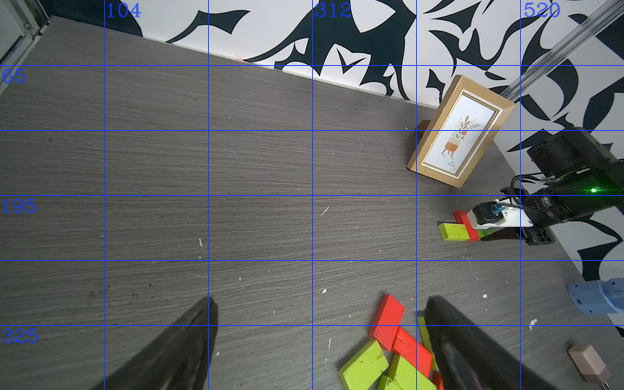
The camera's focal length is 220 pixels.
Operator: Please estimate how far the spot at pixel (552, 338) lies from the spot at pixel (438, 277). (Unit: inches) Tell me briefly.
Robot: It's about 10.1 in.
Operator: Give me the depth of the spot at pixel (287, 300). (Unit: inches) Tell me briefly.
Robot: Depth: 11.2 in.
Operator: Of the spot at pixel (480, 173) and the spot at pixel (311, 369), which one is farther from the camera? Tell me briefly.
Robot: My answer is the spot at pixel (480, 173).
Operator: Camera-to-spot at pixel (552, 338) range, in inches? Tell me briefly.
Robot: The depth is 16.0 in.
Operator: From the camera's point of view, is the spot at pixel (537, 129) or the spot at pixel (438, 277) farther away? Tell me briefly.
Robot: It would be the spot at pixel (537, 129).
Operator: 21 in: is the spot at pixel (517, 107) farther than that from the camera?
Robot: Yes.
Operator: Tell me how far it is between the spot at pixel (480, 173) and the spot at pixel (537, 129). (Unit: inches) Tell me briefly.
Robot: About 10.9 in apart.
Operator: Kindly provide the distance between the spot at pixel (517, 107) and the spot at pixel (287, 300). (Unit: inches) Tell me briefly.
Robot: Around 36.0 in, point to point.
